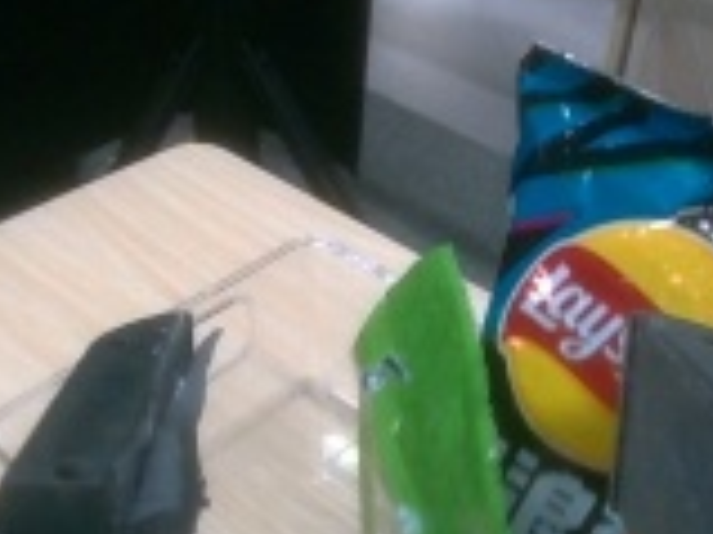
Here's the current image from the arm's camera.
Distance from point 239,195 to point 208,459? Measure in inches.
7.7 inches or so.
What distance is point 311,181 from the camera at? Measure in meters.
Around 1.533 meters.
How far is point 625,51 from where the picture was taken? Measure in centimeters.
161.8 centimeters.
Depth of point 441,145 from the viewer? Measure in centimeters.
Point 441,145 sits about 189.6 centimeters away.
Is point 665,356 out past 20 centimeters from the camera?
no
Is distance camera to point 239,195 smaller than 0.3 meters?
no
